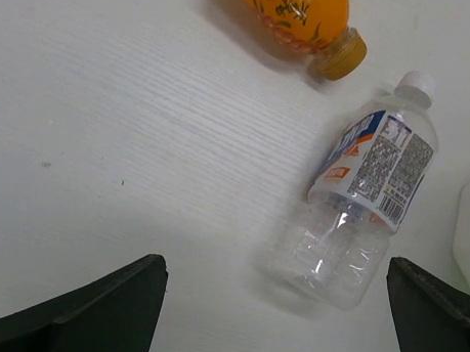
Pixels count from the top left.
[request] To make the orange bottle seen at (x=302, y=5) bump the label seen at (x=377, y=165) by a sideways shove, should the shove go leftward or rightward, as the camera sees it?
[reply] rightward
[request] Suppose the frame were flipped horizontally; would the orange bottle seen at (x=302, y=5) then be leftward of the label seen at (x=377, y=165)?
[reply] no
